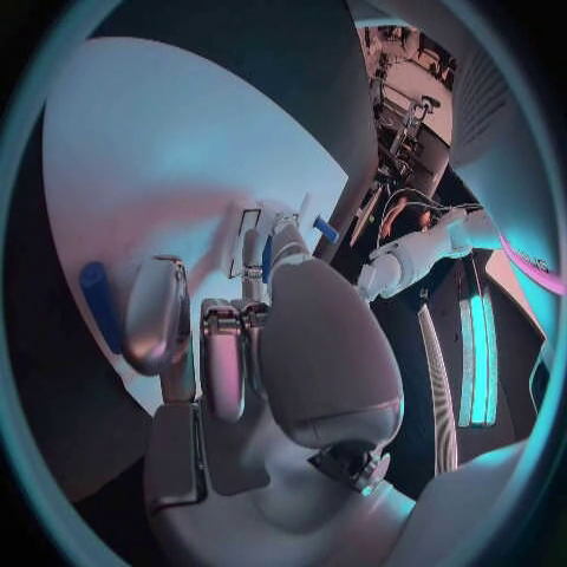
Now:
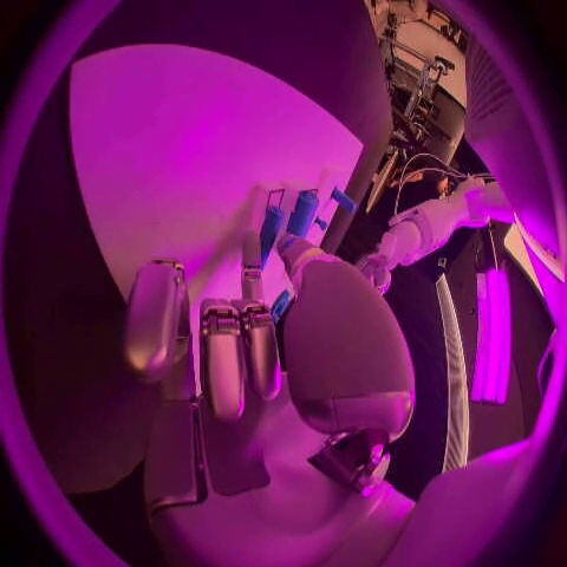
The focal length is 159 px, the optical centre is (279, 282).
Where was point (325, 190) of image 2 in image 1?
[307, 218]
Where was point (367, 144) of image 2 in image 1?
[353, 176]
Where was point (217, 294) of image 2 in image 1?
hidden
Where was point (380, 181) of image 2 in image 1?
[364, 216]
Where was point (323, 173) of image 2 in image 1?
[305, 199]
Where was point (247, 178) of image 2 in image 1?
[221, 193]
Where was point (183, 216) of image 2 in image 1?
[147, 224]
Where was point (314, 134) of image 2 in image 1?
[298, 157]
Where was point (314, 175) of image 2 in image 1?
[296, 201]
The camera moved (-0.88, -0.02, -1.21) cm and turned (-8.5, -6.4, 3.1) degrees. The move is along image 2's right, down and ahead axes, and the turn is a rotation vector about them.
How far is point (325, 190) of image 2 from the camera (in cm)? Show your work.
Same point in image 1: (307, 218)
Lens distortion: too large to triangulate
Depth by eye: about 21.7 cm
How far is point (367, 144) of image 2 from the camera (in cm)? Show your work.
Same point in image 1: (353, 176)
Lens distortion: too large to triangulate
Depth by eye: about 27.7 cm
